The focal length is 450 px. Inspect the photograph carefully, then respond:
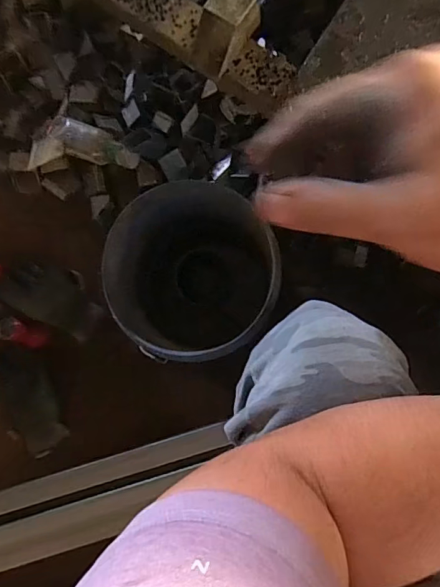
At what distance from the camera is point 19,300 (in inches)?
31.72

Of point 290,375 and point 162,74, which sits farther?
point 162,74

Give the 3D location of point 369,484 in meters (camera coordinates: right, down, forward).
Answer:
(0.087, 0.112, 0.260)

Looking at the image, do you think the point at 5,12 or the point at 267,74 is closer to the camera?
the point at 267,74

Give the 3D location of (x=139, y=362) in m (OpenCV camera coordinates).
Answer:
(-0.147, 0.127, 0.816)

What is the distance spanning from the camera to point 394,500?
10.24 inches

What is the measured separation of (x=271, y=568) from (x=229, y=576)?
0.021 metres

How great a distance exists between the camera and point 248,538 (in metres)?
0.206

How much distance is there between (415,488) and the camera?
0.859 feet

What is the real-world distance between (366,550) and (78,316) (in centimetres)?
67.9

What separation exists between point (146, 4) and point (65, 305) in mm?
528

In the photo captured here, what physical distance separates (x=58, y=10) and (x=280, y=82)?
0.696 metres

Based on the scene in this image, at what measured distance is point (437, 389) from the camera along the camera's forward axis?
748mm

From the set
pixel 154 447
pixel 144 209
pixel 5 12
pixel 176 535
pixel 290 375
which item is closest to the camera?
pixel 176 535

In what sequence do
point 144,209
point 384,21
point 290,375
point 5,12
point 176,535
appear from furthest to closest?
point 5,12, point 144,209, point 384,21, point 290,375, point 176,535

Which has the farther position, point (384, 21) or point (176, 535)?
point (384, 21)

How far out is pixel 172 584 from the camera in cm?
18.2

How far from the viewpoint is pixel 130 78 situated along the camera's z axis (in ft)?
2.818

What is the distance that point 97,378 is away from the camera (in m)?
0.833

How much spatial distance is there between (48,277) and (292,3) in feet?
2.264

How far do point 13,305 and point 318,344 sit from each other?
63.1 centimetres

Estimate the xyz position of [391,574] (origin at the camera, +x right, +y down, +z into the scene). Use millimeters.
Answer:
(101, 165, 261)

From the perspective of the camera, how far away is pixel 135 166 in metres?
0.844
